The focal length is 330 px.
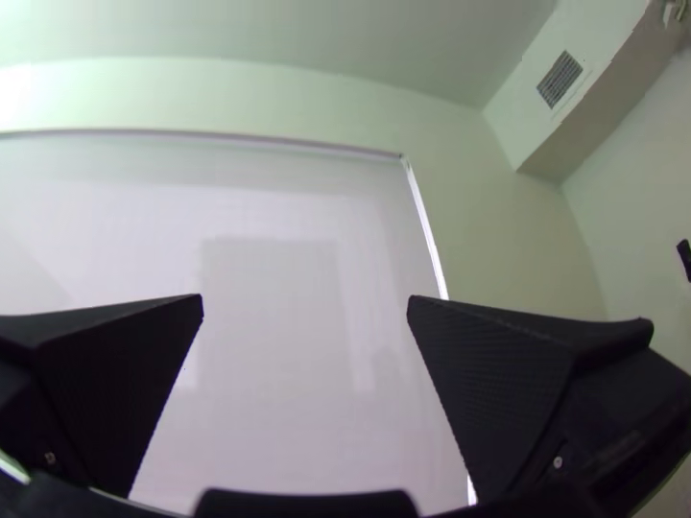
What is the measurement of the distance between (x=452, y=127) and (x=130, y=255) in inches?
48.16

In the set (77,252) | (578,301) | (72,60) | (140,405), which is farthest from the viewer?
(578,301)

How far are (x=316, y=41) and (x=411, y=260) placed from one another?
81.2 centimetres

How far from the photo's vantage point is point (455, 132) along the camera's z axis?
3.971ft

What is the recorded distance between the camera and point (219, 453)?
508 millimetres

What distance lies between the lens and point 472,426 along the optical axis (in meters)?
0.073

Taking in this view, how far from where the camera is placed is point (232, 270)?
67.0 centimetres

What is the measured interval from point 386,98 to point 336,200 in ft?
1.903

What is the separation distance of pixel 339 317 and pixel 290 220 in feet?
0.840

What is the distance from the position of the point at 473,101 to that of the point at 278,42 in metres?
0.922

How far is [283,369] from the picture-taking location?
62.3cm

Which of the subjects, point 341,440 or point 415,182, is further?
point 415,182

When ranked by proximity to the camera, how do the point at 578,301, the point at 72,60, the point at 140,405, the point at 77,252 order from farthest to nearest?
1. the point at 578,301
2. the point at 72,60
3. the point at 77,252
4. the point at 140,405

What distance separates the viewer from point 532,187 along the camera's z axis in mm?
1278

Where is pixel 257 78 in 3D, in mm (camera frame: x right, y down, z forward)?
(-286, -604, 957)

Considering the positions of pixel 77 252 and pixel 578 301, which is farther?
pixel 578 301

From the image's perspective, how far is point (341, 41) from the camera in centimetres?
98.6

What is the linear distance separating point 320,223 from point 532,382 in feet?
2.478

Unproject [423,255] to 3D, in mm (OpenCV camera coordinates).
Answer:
(209, -6, 868)

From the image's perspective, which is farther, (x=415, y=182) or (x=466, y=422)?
(x=415, y=182)

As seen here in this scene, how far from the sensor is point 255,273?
684 millimetres

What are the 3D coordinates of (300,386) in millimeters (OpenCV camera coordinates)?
(-83, 256, 622)

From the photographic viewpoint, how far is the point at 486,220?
1.050m
